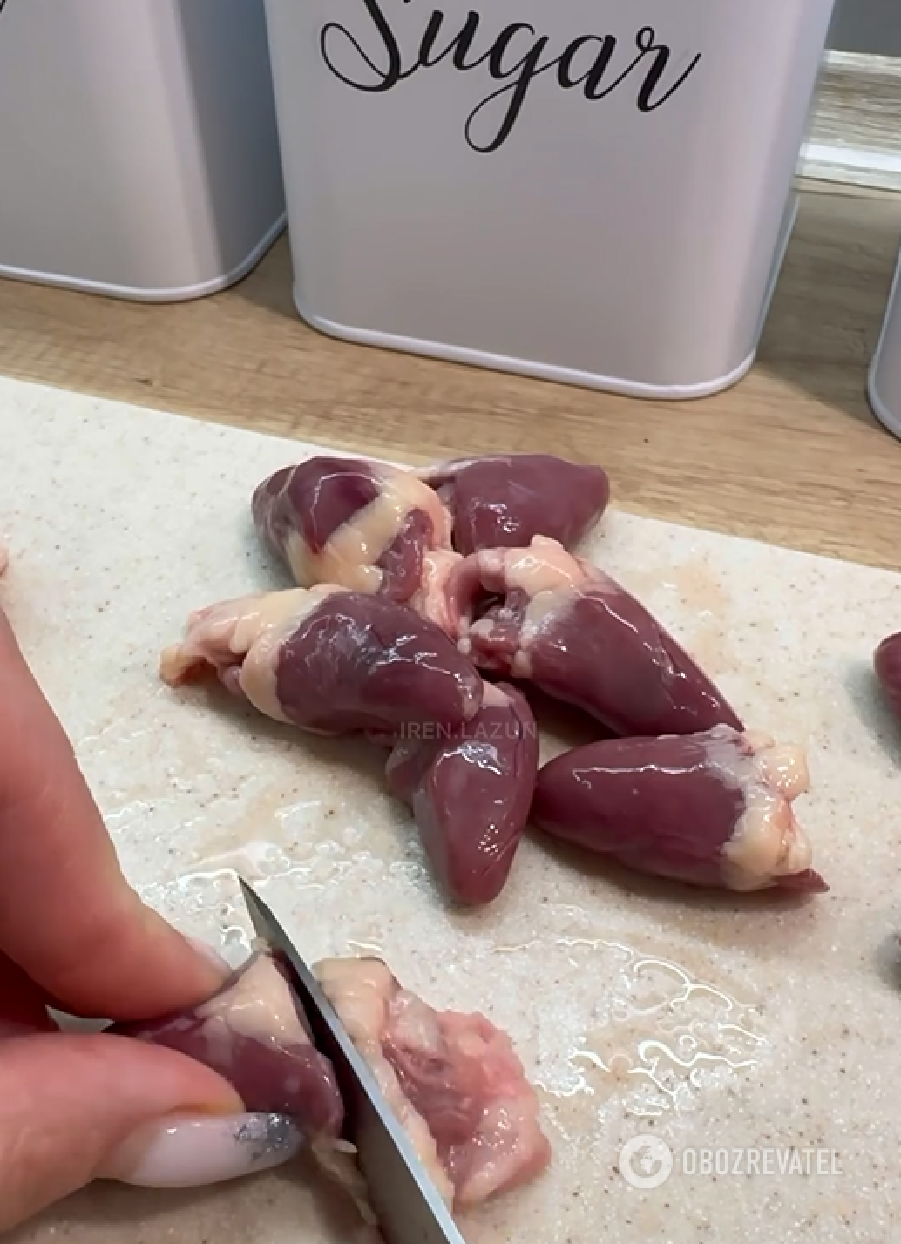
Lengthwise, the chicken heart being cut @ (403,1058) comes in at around 5 cm.
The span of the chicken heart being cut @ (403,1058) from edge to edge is 2 cm.
